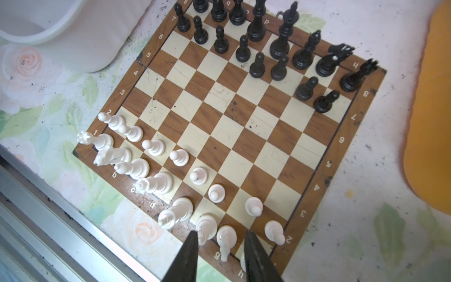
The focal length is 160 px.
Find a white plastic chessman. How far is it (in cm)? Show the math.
Location: (226, 236)
Endpoints: (219, 245), (236, 240)
Span in the image = √((236 − 219)² + (245 − 240)²) = 18 px
Real span ≈ 1.6 cm
Depth = focal length × real span ÷ span in the image = 160 × 1.6 ÷ 18 = 14.2 cm
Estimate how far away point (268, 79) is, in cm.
16.6
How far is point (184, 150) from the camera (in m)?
0.16
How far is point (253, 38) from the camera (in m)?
0.17
